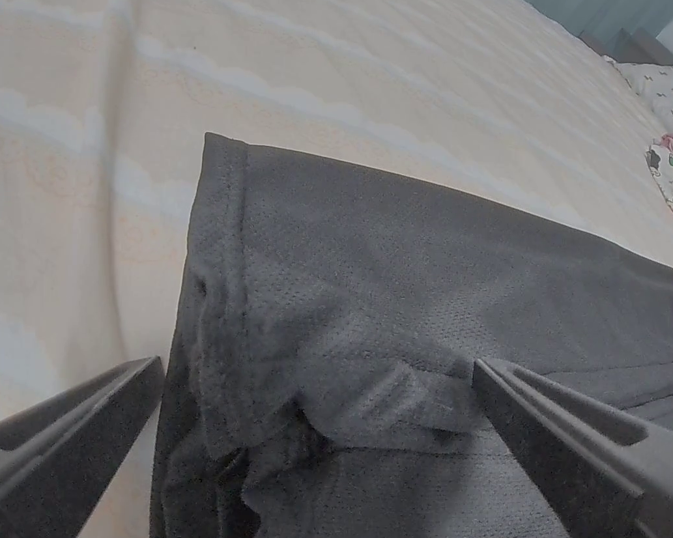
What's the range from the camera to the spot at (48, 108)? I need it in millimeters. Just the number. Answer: 95
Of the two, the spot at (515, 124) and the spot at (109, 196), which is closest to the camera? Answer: spot at (109, 196)
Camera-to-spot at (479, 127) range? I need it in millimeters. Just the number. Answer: 215
